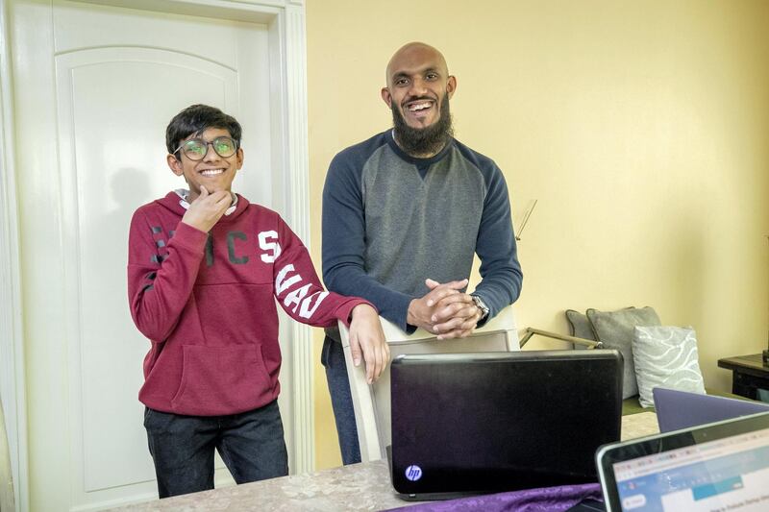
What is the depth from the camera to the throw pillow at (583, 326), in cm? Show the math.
Edges: (573, 309), (582, 349)
Physical size across the view ≈ 20.8 cm
Size in the image = √((582 − 573)² + (349 − 309)²) = 41 px
Focal length ≈ 610 px
Distance from the camera = focal length × physical size / size in the image = 610 × 20.8 / 41 = 309.5 cm
